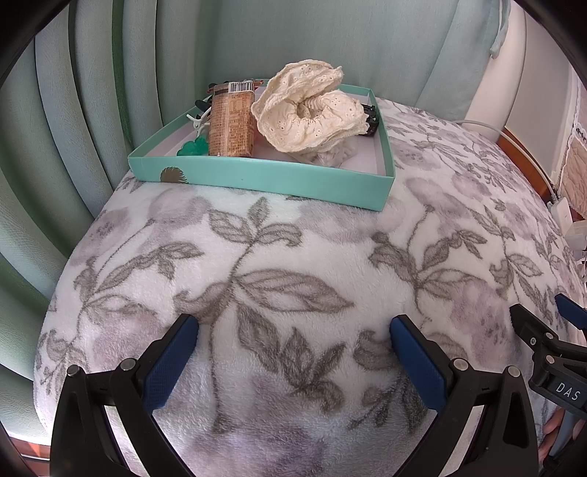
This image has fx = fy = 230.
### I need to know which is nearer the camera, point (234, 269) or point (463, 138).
Pretty sure it's point (234, 269).

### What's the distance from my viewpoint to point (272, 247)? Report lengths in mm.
Looks like 132 mm.

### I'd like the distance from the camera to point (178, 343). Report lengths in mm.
Somewhere near 82 mm.

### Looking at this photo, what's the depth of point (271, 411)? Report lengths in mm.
Estimated at 79 mm.

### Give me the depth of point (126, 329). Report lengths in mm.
The depth is 97 mm.

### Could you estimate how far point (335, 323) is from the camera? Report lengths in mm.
Roughly 105 mm.

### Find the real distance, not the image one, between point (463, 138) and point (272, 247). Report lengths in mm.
Somewhere around 403 mm.

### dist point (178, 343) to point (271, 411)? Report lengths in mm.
50 mm or so.

